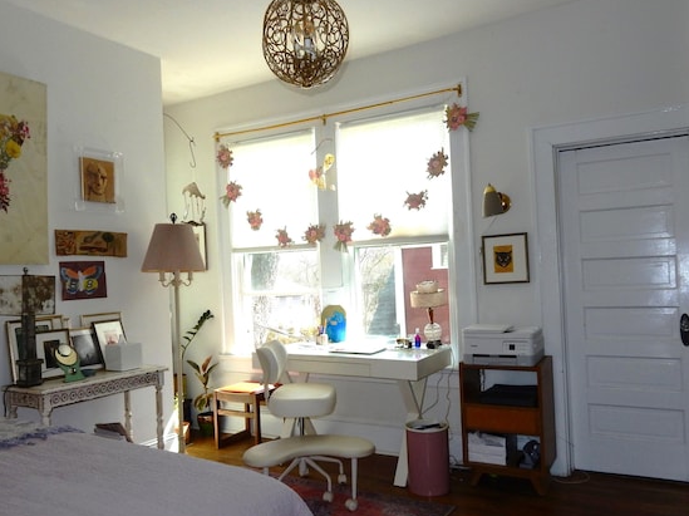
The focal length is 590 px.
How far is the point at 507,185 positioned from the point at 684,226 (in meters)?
1.04

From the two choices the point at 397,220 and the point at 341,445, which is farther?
the point at 397,220

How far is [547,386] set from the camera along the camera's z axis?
350cm

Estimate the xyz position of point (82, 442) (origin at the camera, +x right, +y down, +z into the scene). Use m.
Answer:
(-0.96, 0.68, 2.15)

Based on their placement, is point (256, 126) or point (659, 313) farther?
point (256, 126)

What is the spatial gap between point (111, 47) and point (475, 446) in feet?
11.4

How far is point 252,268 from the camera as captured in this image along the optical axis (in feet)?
16.4

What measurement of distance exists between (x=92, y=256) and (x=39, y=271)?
0.38m

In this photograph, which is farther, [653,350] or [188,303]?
[188,303]

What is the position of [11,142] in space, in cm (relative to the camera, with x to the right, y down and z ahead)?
(-186, -64, 331)

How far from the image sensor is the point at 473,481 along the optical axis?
3.52 meters

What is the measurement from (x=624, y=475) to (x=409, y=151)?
8.19 feet

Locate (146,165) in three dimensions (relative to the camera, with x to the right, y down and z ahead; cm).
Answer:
(-140, -66, 420)

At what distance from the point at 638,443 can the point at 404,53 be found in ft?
9.76

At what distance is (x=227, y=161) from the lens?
16.3 ft

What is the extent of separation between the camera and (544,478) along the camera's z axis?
10.9 feet

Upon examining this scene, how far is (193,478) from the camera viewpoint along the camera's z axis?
1730mm

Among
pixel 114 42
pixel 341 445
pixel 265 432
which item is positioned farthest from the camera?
pixel 265 432

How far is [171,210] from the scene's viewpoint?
5.33m

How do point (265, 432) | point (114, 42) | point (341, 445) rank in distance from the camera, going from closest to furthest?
1. point (341, 445)
2. point (114, 42)
3. point (265, 432)

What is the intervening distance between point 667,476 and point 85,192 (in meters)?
3.93

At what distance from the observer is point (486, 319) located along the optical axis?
3895 millimetres

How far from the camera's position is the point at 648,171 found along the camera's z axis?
3555mm
